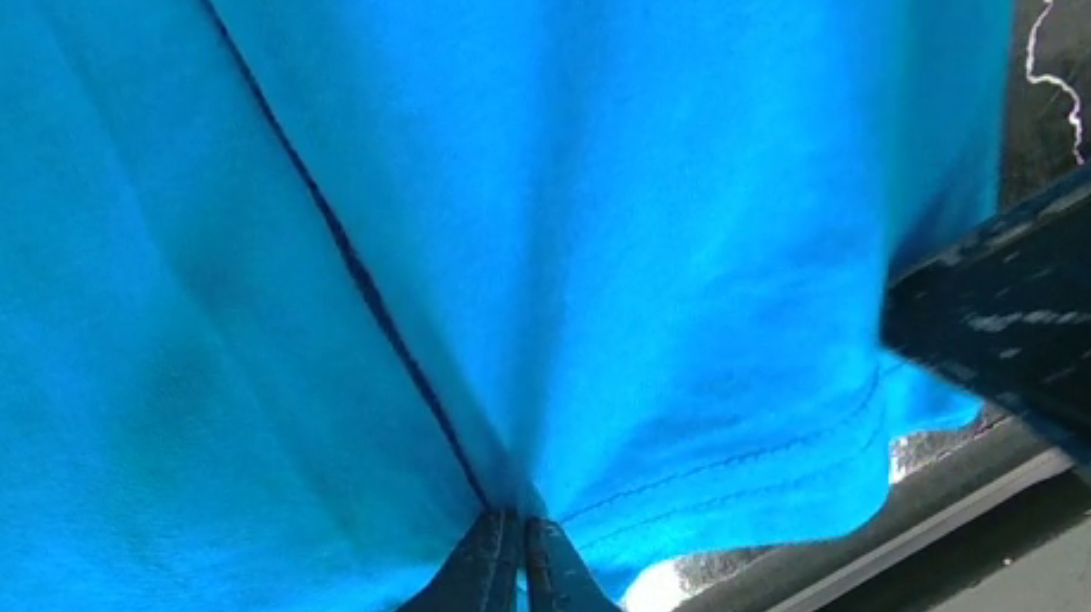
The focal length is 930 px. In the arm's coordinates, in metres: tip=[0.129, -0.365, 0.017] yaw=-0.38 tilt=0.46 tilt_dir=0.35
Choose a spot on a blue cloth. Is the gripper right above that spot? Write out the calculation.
Blue cloth: pixel (630, 113)
Where the gripper would land: (518, 545)
Error right in the picture ≈ 0.015 m
Error up in the picture ≈ 0.067 m
Picture right, in the arm's axes = (cos(yaw), sin(yaw)) = (cos(-0.38), sin(-0.38)) = (0.929, -0.371)
Picture up, in the arm's axes = (-sin(yaw), cos(yaw)) = (0.371, 0.929)
Move = error right · picture right + error up · picture up = 0.015 · (0.929, -0.371) + 0.067 · (0.371, 0.929) = (0.039, 0.057) m
New position = tip + move = (0.129, -0.365) + (0.039, 0.057) = (0.168, -0.308) m
Length of the move = √(0.039² + 0.057²) = 0.069 m
Lined up (within 0.02 m)? 0.069 ≥ 0.02, so no
